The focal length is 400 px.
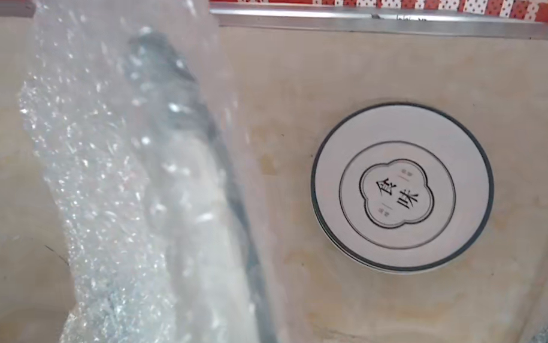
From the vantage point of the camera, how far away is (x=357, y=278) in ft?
1.29

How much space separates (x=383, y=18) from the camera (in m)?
0.57

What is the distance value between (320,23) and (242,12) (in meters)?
0.11

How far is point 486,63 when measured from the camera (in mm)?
503

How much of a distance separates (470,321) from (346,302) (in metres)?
0.12

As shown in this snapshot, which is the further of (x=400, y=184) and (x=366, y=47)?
(x=366, y=47)

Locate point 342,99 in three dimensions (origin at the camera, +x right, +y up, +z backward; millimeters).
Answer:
(86, 80, -510)

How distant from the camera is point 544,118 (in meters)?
0.45

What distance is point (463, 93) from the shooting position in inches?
19.13

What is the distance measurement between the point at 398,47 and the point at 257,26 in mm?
201

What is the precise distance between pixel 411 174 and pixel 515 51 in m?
0.22

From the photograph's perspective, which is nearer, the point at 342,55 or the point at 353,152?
the point at 353,152

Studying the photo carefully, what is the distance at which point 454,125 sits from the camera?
1.421 ft

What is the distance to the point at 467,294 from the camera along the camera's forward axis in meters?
0.37

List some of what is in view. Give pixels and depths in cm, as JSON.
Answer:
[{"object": "bare plate", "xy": [403, 188], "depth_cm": 42.1}]

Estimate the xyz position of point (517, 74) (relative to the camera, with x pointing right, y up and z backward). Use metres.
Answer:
(0.293, 0.107, -0.489)

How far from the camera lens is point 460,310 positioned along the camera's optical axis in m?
0.36
